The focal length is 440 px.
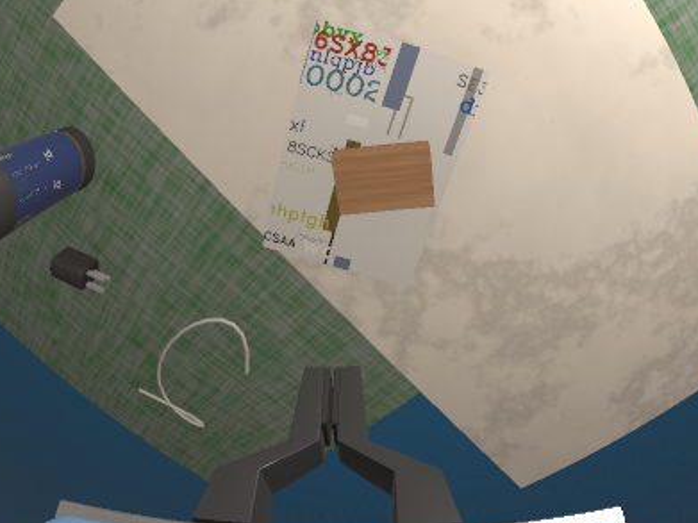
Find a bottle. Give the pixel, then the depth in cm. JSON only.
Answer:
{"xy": [4, 191], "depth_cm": 22.1}

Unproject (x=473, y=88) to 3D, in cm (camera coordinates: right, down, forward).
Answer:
(8.0, -11.5, 26.4)

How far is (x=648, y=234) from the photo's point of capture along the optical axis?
0.302m

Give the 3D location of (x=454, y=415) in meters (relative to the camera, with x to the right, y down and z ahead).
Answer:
(0.104, 0.151, 0.405)

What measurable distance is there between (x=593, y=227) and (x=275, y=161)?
0.817 feet

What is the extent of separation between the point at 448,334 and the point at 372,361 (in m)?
0.074

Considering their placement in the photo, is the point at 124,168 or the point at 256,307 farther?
the point at 256,307

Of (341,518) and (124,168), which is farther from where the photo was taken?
(341,518)

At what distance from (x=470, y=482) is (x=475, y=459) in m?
0.137

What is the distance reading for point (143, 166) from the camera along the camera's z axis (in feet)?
1.053

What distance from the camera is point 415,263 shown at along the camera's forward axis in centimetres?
32.4

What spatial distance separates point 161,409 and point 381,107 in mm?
392

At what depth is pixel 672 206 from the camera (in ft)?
0.947

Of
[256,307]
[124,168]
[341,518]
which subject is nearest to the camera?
[124,168]

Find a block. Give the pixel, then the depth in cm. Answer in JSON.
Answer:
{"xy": [382, 177], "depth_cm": 27.6}

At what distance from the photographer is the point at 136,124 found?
0.305 m

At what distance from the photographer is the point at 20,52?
0.279 m

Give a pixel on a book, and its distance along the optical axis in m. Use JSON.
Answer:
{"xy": [357, 111], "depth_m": 0.279}

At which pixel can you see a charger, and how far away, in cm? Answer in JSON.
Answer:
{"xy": [77, 270], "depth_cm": 33.5}

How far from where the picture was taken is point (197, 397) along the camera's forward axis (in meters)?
0.427

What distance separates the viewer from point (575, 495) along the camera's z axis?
1359 mm
